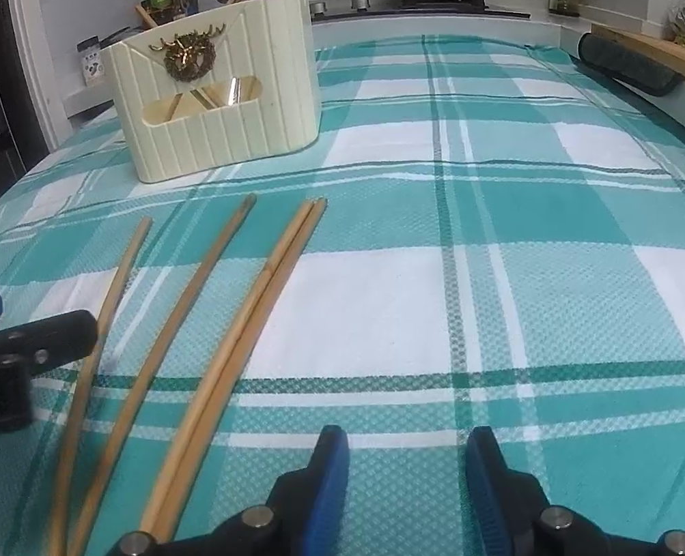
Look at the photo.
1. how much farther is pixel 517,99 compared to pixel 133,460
23.3 cm
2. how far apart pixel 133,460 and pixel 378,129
28.3 cm
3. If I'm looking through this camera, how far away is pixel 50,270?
24.2 cm
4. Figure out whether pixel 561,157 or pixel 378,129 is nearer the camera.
Pixel 561,157
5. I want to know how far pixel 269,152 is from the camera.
30.2 cm
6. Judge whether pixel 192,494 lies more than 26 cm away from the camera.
Nope
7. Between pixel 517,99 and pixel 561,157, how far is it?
14.0 cm
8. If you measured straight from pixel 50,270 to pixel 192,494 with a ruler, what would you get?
21.6 cm
